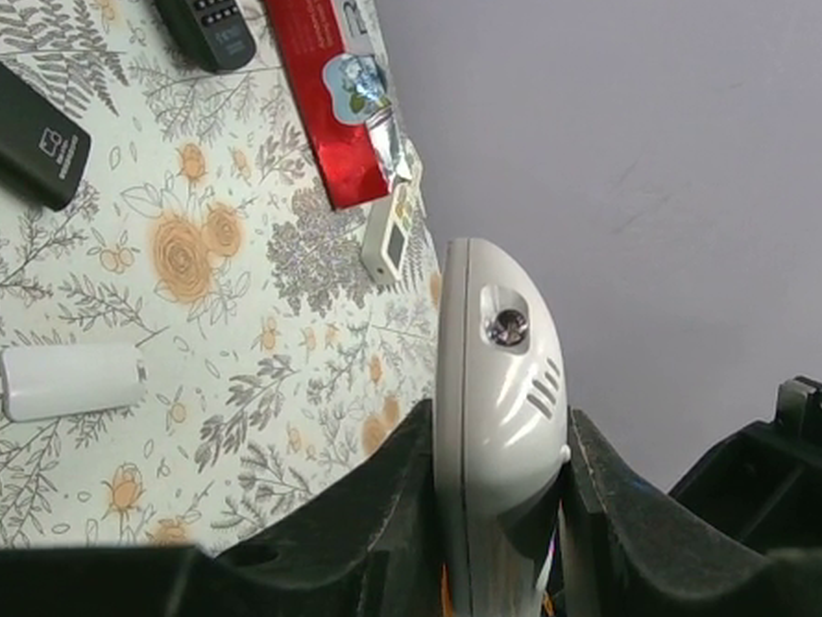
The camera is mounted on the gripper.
Question: What is the true 3D distance from the red pack @ (320, 48) to the small white cover @ (67, 381)? Answer in cm. No need to be exact.
Answer: ~29 cm

Question: longest dimension the small white cover @ (67, 381)
Answer in cm. No need to be exact.
Answer: It measures roughly 6 cm.

Question: Who's farther from the camera here, the red pack @ (320, 48) or the small white cover @ (67, 381)?
Answer: The more distant is the red pack.

Question: What's the grasp width for the small white cover @ (67, 381)? Answer in cm. No need to be exact.
Answer: The small white cover @ (67, 381): about 3 cm.

